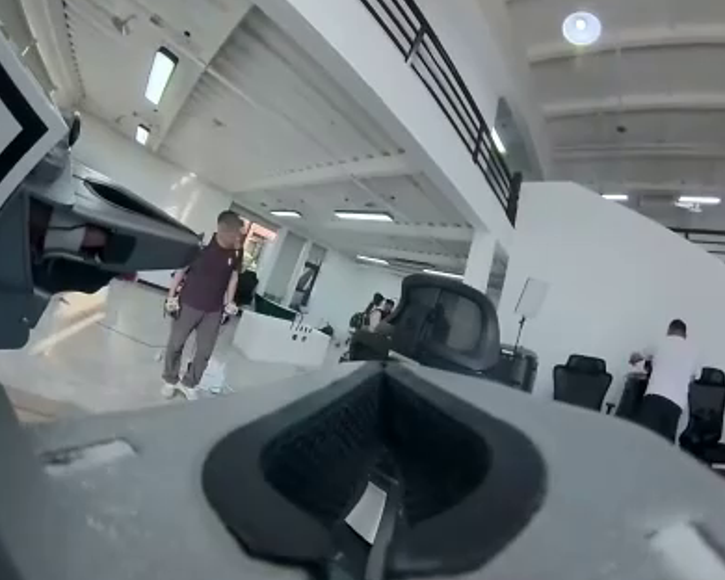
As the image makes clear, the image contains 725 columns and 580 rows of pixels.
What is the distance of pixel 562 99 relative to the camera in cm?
374.6

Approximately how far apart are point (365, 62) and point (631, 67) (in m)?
5.083

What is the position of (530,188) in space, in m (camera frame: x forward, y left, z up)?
(3.605, -2.571, 1.450)

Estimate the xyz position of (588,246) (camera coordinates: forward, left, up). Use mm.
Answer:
(2934, -2899, 425)

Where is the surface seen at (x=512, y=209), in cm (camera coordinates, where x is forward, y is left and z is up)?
(367.8, -223.1, 113.0)

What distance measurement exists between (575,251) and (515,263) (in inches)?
31.94

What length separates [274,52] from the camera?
4.808ft

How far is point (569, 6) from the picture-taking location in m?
2.057

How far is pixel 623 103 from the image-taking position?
3.069 metres

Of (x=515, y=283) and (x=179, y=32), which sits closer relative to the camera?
(x=179, y=32)

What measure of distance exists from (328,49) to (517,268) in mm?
3468

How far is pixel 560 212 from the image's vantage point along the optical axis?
3247 millimetres

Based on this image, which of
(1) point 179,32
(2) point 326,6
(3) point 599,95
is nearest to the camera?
(2) point 326,6

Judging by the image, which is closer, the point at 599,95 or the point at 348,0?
the point at 348,0

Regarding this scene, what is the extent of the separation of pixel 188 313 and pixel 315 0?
241.1 cm

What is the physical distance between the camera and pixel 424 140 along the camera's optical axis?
1.763 m

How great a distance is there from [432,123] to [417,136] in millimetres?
248

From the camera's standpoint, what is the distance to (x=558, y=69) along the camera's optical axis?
3.191m

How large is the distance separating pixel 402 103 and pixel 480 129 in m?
1.699

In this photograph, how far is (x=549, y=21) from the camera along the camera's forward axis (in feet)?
8.040

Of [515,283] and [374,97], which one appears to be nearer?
[374,97]

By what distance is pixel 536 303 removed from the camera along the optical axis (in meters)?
2.409

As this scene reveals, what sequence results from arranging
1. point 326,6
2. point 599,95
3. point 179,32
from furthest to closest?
point 599,95 > point 179,32 > point 326,6
